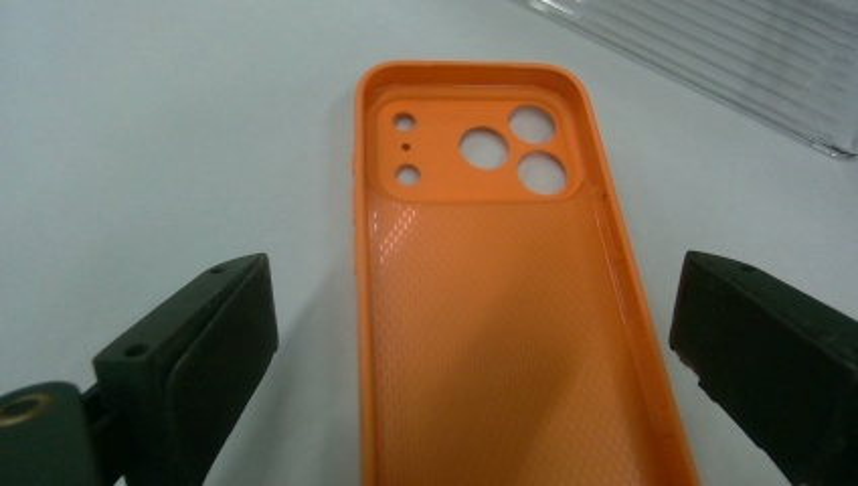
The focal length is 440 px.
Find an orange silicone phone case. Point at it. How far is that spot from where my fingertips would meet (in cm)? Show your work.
Where the fingertips would meet: at (467, 272), depth ~ 11.4 cm
Orange silicone phone case: at (496, 304), depth ~ 12.2 cm
Forward = object depth - fingertip depth = 12.2 - 11.4 = 0.8 cm
Right of the fingertips ~ 0.9 cm
Down from the fingertips ~ 0.9 cm
Total distance = sqrt(forward**2 + right**2 + down**2) = sqrt(0.8**2 + 0.9**2 + 0.9**2) = 1.5 cm
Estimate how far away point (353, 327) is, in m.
0.115
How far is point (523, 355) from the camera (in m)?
0.116
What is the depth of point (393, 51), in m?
0.163
